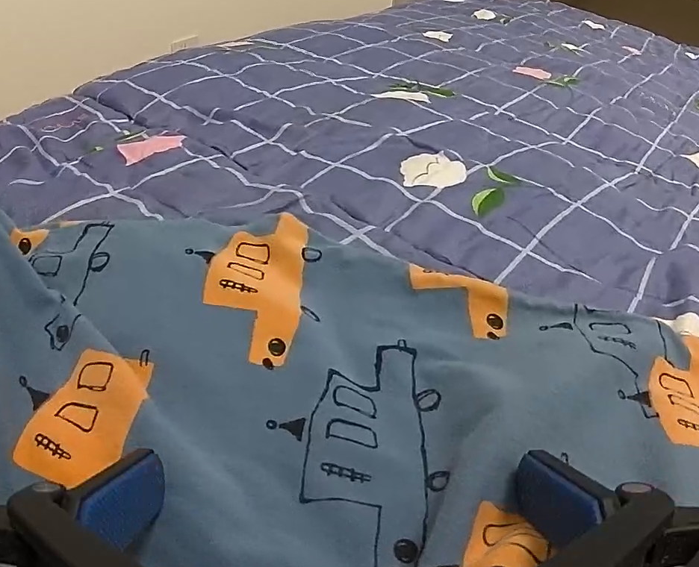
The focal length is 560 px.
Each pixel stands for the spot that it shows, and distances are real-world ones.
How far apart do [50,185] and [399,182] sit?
237 millimetres

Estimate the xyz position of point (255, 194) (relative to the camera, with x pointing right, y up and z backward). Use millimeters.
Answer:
(-58, 55, -337)

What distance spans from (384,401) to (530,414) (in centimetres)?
5.2

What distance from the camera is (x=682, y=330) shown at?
24.8cm

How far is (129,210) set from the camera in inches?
12.26

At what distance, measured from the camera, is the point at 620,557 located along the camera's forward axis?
0.063 metres

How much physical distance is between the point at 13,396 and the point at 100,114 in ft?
1.161

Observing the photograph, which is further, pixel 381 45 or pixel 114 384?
pixel 381 45

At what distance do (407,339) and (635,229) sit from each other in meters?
0.216

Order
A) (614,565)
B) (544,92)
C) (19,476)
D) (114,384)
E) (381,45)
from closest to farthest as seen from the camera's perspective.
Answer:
(614,565)
(19,476)
(114,384)
(544,92)
(381,45)

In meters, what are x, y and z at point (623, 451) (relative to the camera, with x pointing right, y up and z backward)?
(0.096, -0.058, -0.171)

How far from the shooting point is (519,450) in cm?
16.4

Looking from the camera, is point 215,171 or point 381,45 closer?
point 215,171

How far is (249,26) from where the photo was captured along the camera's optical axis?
151.0 centimetres

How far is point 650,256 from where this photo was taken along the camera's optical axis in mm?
315

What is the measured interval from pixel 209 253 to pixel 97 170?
0.574 feet

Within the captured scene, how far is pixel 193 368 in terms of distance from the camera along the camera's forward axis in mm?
194

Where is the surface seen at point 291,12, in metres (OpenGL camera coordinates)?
(-0.181, 0.867, -1.611)

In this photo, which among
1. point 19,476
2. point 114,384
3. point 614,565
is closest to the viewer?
point 614,565

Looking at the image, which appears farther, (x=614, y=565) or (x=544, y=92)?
(x=544, y=92)

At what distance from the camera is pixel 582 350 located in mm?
203

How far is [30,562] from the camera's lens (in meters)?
0.072

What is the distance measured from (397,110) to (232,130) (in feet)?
0.463
